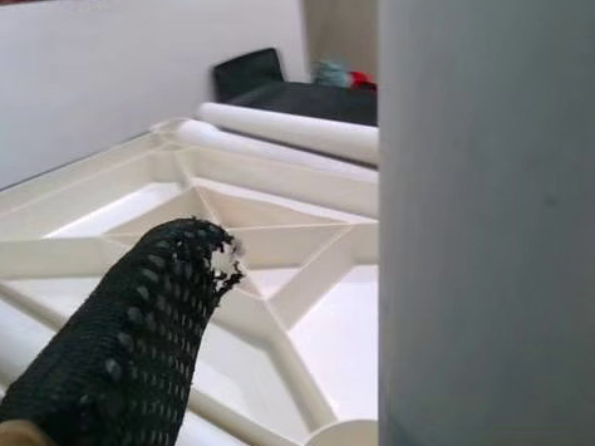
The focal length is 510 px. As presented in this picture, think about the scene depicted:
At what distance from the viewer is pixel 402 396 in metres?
0.064

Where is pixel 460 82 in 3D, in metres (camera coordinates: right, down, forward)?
(0.014, -0.012, 0.041)

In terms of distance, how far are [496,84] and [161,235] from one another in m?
0.061

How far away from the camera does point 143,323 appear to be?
2.69 inches

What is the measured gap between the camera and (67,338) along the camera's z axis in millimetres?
66

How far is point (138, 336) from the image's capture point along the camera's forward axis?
0.219ft

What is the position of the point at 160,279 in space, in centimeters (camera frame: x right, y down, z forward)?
(-2.0, 0.8, 7.5)

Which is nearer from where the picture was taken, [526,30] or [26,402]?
[526,30]

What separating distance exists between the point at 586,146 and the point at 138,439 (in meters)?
0.059

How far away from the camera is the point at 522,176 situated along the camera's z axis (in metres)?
0.042

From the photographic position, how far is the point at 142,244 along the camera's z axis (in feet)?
0.274

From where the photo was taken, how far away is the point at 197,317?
0.081 m

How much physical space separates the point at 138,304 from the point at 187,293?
1.1 cm

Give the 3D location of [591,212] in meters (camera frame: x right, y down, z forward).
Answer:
(0.025, -0.001, 0.041)

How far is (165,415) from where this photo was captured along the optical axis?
6.9 cm

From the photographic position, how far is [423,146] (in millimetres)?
47

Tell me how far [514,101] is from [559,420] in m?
0.037
